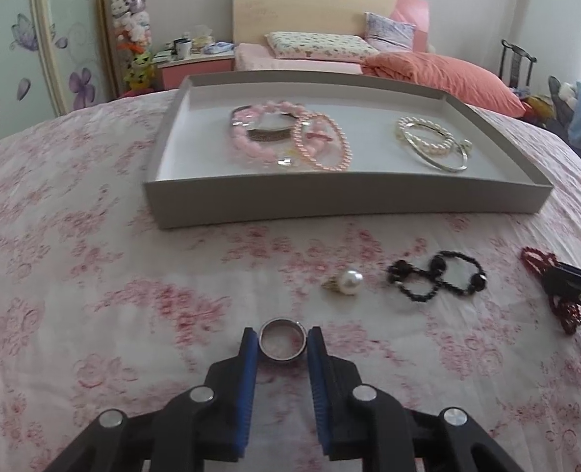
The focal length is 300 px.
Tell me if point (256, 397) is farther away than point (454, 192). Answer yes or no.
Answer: no
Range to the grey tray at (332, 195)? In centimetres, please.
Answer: 16.9 cm
